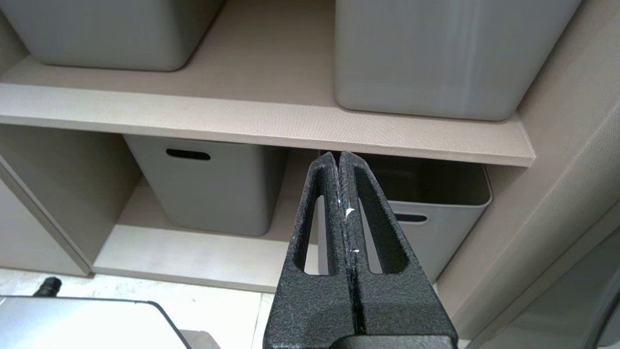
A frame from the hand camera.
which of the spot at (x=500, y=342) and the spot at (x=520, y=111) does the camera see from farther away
spot at (x=500, y=342)
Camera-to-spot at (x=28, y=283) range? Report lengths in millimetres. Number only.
730
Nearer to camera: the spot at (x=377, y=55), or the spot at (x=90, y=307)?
spot at (x=377, y=55)
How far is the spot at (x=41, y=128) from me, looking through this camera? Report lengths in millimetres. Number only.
548
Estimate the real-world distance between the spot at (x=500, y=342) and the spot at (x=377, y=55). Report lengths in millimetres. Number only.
540
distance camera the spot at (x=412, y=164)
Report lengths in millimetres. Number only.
809
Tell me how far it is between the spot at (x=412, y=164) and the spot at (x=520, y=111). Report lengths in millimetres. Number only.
378
